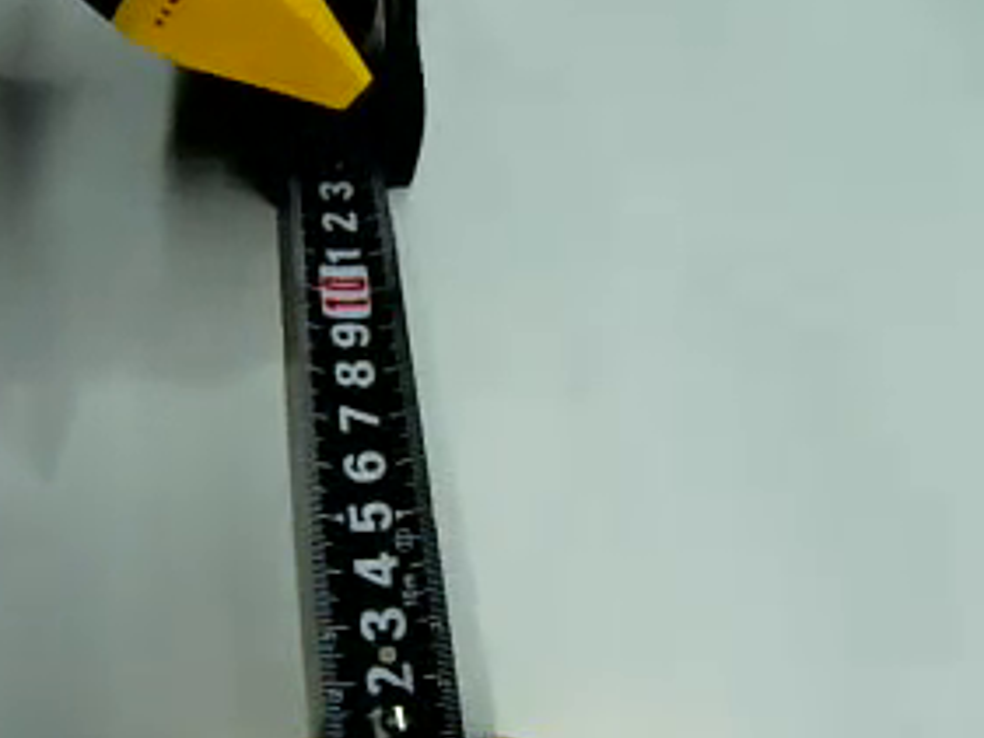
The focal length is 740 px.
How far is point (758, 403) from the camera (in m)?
0.153
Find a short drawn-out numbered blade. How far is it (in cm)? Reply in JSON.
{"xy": [390, 729], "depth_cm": 10.7}
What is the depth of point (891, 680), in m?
0.124
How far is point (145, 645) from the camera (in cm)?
13.7
